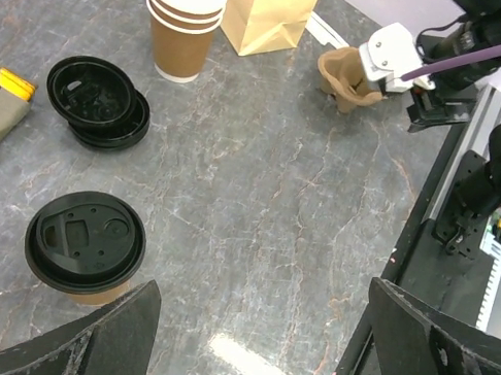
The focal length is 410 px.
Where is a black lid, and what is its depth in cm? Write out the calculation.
Location: (87, 237)
Edges: (85, 192), (85, 293)
Size in the image = 293 - 192 = 101 px
Actual size ≈ 8.2 cm
Distance from the camera = focal length × actual size / size in the image = 410 × 8.2 / 101 = 33.3 cm
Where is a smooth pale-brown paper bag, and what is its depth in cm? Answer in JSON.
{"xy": [263, 21], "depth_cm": 55.6}
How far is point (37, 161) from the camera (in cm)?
43.5
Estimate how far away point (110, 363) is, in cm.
10.4
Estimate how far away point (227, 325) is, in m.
0.422
